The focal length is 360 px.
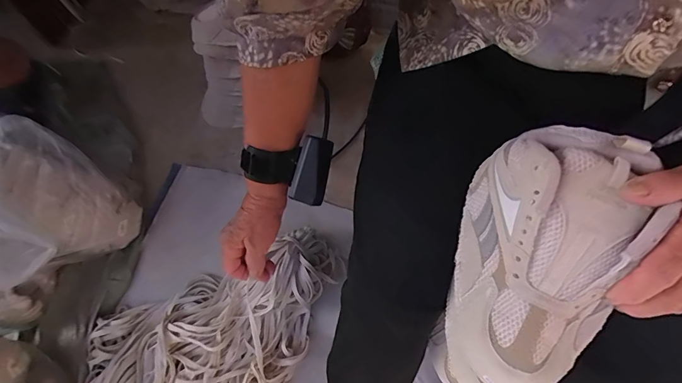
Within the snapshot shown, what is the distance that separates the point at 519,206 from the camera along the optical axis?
0.889 feet

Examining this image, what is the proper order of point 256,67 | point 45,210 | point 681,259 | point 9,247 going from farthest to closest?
point 45,210 → point 9,247 → point 256,67 → point 681,259

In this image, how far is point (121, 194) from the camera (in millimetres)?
666

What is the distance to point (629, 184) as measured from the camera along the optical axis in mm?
248

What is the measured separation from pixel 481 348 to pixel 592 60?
218mm

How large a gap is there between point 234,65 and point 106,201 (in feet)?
1.079

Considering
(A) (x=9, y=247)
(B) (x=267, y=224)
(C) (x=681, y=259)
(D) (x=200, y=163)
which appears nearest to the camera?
(C) (x=681, y=259)

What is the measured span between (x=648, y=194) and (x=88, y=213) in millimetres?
736

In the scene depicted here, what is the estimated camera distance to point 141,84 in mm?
916

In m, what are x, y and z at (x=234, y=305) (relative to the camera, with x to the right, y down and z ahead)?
(-0.174, 0.186, 0.590)

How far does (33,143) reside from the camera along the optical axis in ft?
1.974

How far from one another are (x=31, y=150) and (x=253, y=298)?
44.6 centimetres

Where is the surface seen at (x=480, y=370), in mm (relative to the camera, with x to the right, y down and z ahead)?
(111, 142, 288)

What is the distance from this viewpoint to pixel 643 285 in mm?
245

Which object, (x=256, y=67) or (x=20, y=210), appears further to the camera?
(x=20, y=210)

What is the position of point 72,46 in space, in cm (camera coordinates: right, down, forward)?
(-64.8, -35.0, 87.2)

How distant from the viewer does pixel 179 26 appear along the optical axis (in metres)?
0.929

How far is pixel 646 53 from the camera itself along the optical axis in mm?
203

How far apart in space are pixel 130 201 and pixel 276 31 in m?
0.522

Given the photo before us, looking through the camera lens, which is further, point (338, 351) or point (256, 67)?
point (338, 351)

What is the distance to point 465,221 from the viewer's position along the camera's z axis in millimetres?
329

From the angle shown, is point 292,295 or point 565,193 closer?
point 565,193

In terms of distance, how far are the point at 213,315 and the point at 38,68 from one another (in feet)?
2.402
